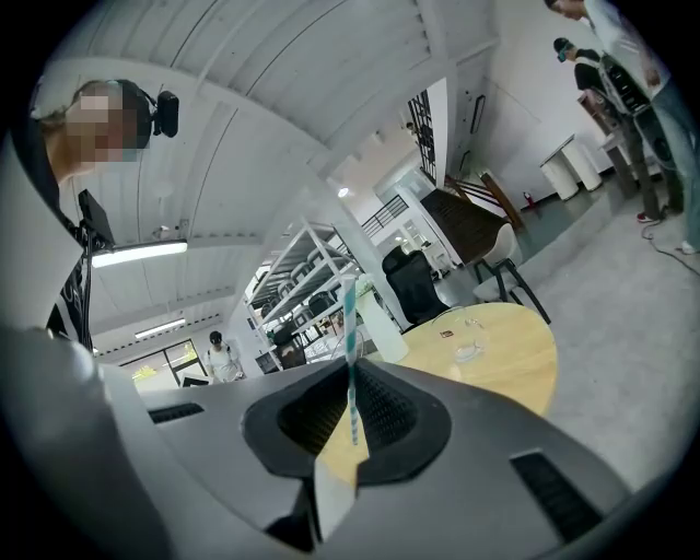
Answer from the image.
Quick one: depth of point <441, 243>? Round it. about 353 centimetres
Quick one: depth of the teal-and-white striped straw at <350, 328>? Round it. about 10 centimetres
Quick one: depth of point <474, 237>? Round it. about 321 centimetres
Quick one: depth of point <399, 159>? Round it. about 617 centimetres
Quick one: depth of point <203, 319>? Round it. about 407 centimetres
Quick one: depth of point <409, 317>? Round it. about 153 centimetres
